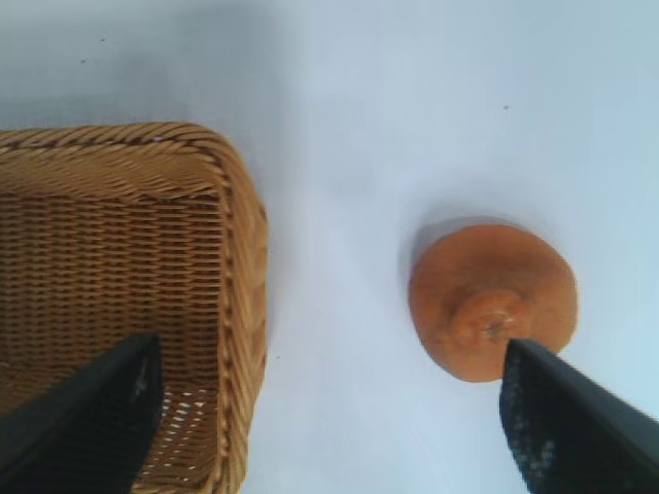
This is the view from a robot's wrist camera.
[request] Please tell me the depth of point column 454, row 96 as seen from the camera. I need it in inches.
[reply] 12.3 in.
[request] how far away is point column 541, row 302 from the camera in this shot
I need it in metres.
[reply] 0.248 m.
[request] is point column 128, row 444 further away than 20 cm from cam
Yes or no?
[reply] No.
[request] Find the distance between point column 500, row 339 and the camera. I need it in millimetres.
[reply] 238 mm.
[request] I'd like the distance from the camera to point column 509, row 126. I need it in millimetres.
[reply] 305 mm.
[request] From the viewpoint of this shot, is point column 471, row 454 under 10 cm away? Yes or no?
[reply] No.
